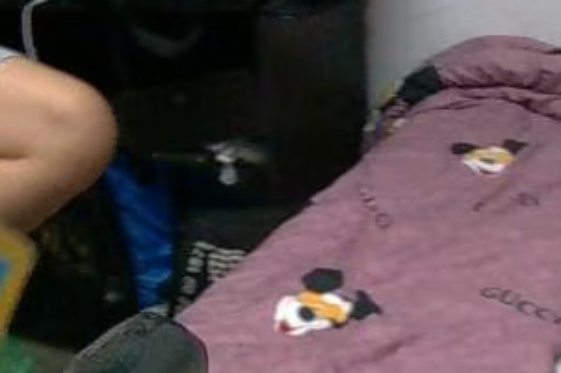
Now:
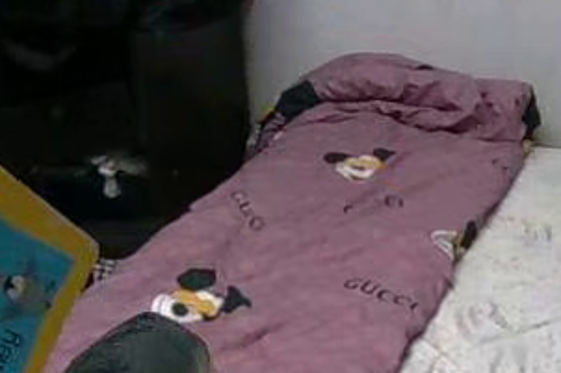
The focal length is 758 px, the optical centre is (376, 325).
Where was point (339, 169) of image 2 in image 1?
[466, 162]
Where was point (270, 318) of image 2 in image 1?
[403, 328]
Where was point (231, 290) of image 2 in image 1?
[360, 295]
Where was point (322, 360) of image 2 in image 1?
out of view
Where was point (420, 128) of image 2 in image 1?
[553, 118]
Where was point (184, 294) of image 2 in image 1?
[310, 296]
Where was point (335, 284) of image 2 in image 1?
[471, 292]
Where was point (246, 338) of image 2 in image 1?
[379, 351]
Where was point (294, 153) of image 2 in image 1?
[418, 142]
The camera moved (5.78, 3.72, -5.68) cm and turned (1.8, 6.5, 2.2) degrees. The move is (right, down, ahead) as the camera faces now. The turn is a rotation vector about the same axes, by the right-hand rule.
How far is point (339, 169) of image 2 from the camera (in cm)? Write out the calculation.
In image 1: (466, 162)
Lens distortion: small
Corrected for the turn = (466, 162) rotated by (-1.8, -6.5, -2.2) degrees = (374, 186)
Parallax in x = 374 - 339 = 35 px
Pixels from centre = 374 - 376 = -2 px
Depth = (focal length · move right - pixels from centre · move ahead) / parallax = (758 · 5.78 - (-2) · (-5.68)) / 35 = (4381.24 - 11.36) / 35 = 4369.88 / 35 = 124.9 cm
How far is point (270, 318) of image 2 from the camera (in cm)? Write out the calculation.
In image 1: (403, 328)
Lens distortion: small
Corrected for the turn = (403, 328) rotated by (-1.8, -6.5, -2.2) degrees = (317, 352)
Parallax in x = 317 - 270 = 47 px
Pixels from centre = 317 - 376 = -59 px
Depth = (focal length · move right - pixels from centre · move ahead) / parallax = (758 · 5.78 - (-59) · (-5.68)) / 47 = (4381.24 - 335.12) / 47 = 4046.12 / 47 = 86.1 cm
